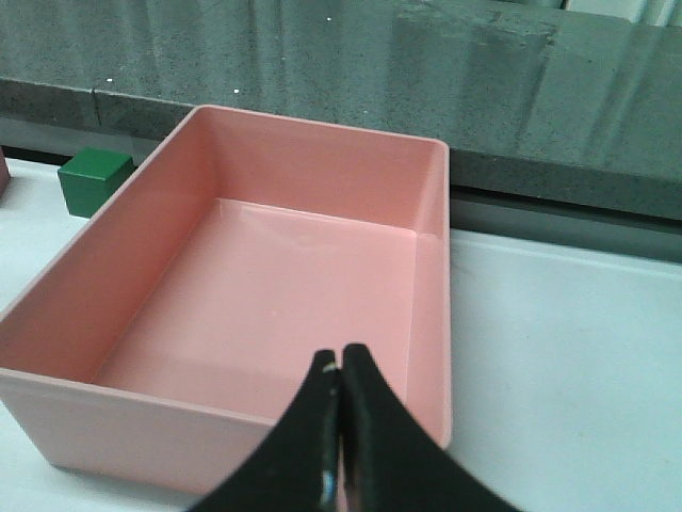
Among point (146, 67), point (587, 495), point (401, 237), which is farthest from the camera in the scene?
point (146, 67)

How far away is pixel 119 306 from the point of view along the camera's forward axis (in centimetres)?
39.2

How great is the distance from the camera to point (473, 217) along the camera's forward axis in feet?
1.784

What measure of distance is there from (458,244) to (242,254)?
21.6 centimetres

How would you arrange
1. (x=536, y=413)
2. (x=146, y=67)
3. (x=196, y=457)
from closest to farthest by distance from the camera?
1. (x=196, y=457)
2. (x=536, y=413)
3. (x=146, y=67)

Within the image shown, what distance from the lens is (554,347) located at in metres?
0.431

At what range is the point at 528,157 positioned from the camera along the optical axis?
0.489 m

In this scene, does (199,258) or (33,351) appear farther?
(199,258)

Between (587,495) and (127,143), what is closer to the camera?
(587,495)

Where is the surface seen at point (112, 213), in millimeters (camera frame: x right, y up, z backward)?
(-163, 22, -368)

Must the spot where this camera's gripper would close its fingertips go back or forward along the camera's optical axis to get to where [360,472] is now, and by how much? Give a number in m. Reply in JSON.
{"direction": "back", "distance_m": 0.043}

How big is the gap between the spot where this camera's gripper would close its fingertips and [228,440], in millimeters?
169

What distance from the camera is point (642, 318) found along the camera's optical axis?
0.466m

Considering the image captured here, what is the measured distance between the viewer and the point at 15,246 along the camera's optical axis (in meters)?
0.473

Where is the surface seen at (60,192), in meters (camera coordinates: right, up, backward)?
(-0.294, 0.054, -0.543)

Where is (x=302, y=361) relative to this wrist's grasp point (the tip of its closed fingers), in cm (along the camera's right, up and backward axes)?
(-3.3, -5.5, -27.5)

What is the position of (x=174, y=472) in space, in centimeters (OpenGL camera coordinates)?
(-9.6, -12.8, -29.7)

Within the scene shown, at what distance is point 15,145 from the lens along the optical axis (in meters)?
0.581

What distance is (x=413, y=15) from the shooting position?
83.3 cm

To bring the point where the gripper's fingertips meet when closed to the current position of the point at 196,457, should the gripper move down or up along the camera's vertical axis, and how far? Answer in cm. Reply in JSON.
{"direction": "down", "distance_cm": 8.1}

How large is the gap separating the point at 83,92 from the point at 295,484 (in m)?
0.560

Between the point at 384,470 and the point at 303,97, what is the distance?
52.5 centimetres

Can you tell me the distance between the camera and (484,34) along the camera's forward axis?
782 millimetres

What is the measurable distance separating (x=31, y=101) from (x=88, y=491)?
417 millimetres

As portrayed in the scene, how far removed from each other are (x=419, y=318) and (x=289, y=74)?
0.348m

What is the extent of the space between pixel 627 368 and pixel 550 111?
0.955 ft

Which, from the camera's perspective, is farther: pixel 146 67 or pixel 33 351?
pixel 146 67
